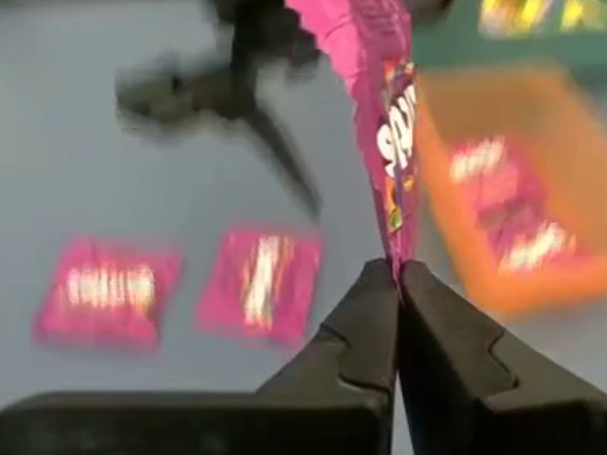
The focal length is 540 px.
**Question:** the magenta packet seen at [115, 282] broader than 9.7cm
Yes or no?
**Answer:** no

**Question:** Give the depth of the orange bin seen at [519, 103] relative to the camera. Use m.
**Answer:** 0.447m

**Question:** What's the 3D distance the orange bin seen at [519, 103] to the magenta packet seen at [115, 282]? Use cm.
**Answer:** 33.9cm

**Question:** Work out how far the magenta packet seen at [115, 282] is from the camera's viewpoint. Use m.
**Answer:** 0.351m

